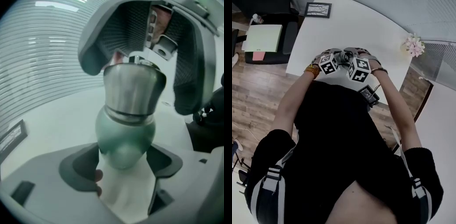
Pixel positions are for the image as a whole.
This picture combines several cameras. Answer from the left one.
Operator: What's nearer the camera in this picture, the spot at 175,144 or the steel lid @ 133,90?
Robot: The nearer one is the steel lid @ 133,90.
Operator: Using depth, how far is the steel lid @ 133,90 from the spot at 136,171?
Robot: ~13.5 cm
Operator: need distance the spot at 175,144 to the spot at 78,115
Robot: approx 31.1 cm
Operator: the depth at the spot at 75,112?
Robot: Roughly 23.7 cm from the viewpoint.
